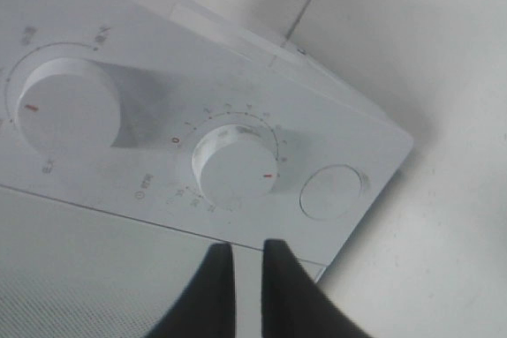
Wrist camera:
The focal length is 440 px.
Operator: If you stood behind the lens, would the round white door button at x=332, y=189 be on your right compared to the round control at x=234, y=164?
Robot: yes
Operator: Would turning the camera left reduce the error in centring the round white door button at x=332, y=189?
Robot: no
